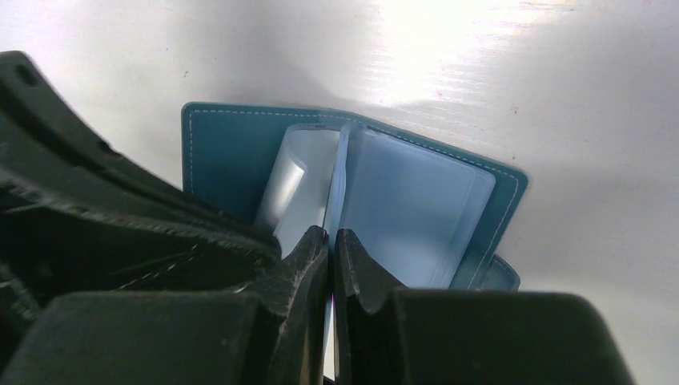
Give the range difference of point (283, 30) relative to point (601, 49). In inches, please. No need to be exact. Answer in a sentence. Measured from the camera, point (283, 30) sits behind point (601, 49) by 2 in.
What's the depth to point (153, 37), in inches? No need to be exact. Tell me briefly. The depth at point (153, 37) is 8 in.
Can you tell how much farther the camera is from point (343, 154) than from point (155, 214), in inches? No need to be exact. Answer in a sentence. Behind point (155, 214), at a greater camera distance, sits point (343, 154), by 2 in.
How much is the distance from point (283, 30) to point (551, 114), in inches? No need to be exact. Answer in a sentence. Taking depth into account, point (283, 30) and point (551, 114) are 5 in apart.
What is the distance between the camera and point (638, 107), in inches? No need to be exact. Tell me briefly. Measured from the camera, point (638, 107) is 5 in away.
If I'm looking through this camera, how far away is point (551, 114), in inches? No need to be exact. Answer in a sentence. Seen from the camera, point (551, 114) lies at a depth of 5 in.
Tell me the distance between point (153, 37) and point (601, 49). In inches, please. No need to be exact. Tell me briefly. Going straight from point (153, 37) to point (601, 49) covers 9 in.
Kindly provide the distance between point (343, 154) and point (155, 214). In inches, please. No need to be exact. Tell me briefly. The Euclidean distance from point (343, 154) to point (155, 214) measures 3 in.
